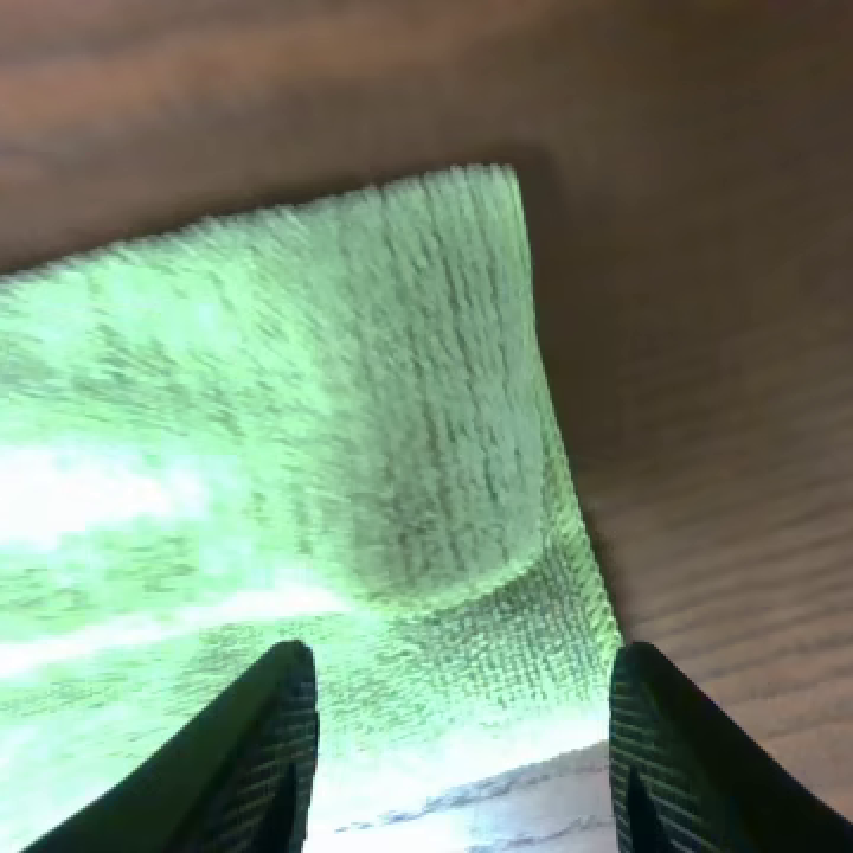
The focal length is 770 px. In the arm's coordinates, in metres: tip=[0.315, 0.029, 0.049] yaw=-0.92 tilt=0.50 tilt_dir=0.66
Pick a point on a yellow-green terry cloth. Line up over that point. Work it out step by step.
Yellow-green terry cloth: pixel (167, 453)
Where the gripper would land: (458, 626)
Offset right in the picture ≈ -0.056 m
Offset up in the picture ≈ 0.032 m
Picture right, in the arm's axes = (cos(yaw), sin(yaw)) = (cos(-0.92), sin(-0.92)) = (0.606, -0.796)
Picture up, in the arm's axes = (-sin(yaw), cos(yaw)) = (0.796, 0.606)
Move = offset right × picture right + offset up × picture up = -0.056 × (0.606, -0.796) + 0.032 × (0.796, 0.606) = (-0.008, 0.064) m
Target = tip + move = (0.315, 0.029) + (-0.008, 0.064) = (0.307, 0.093) m
Length of the move = √((-0.008)² + 0.064²) = 0.064 m
Lined up before moving (within 0.02 m)? 0.064 ≥ 0.02, so no
